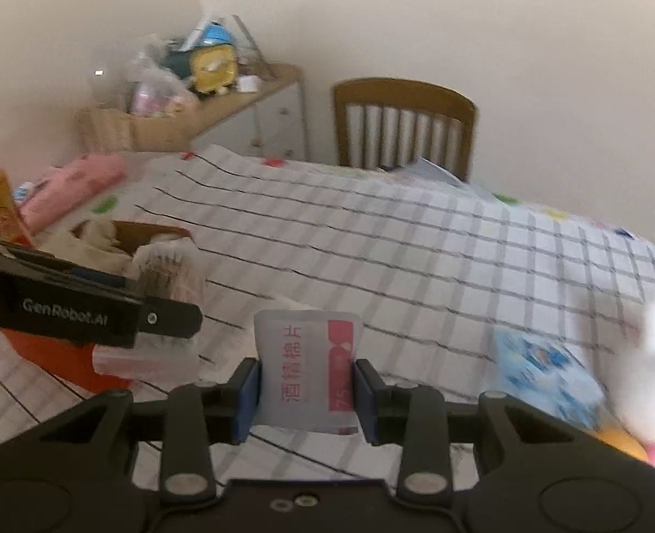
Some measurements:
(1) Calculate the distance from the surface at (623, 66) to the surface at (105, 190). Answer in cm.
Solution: 133.3 cm or so.
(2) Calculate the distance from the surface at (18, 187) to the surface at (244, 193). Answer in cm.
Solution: 59.5 cm or so.
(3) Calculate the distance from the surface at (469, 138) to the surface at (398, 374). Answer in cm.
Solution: 84.1 cm or so.
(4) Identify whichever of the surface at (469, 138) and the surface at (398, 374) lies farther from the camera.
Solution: The farther one is the surface at (469, 138).
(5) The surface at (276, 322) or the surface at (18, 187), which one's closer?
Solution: The surface at (276, 322) is nearer.
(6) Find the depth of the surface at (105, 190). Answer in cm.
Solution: The surface at (105, 190) sits about 65.3 cm away.
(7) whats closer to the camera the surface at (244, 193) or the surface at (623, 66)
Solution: The surface at (244, 193) is nearer.
